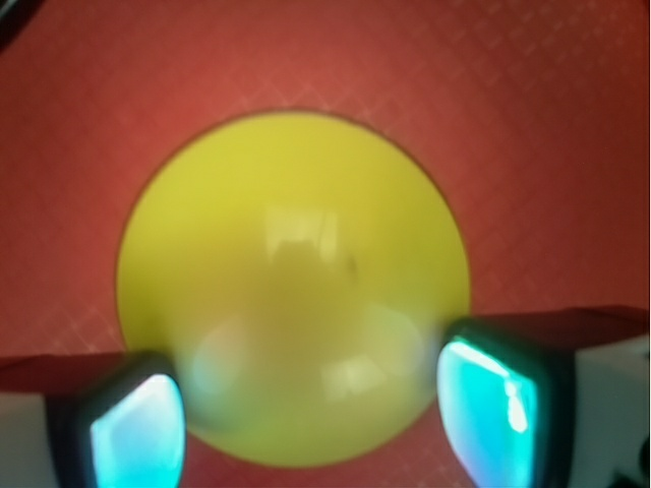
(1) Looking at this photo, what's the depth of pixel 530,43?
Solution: I'd say 10.1cm.
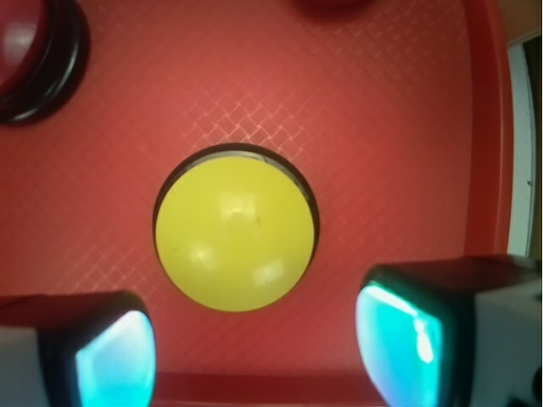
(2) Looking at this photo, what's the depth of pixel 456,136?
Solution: I'd say 16.1cm.
